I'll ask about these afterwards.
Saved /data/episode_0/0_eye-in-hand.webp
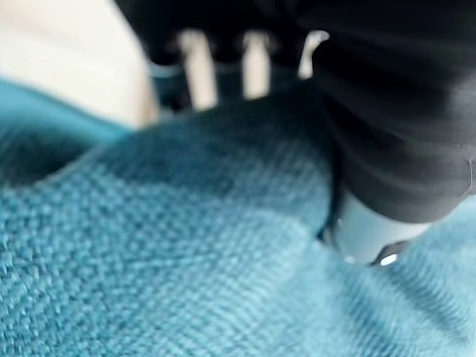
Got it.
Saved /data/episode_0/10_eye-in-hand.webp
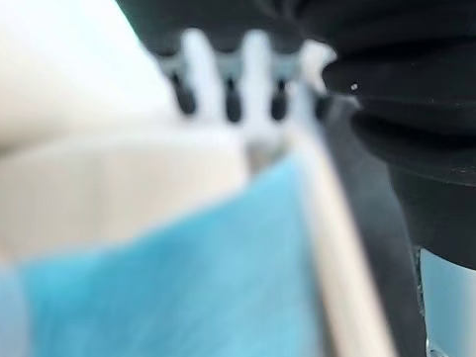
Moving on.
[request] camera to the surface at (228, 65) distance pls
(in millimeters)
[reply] 169 mm.
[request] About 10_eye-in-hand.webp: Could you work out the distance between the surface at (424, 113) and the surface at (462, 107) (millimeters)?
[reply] 8 mm.
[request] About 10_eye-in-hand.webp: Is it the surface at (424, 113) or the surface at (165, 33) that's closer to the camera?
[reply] The surface at (424, 113).
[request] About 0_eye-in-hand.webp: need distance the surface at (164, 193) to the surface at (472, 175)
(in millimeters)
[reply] 67 mm.
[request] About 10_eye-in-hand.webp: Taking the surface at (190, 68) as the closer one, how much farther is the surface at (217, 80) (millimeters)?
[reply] 29 mm.
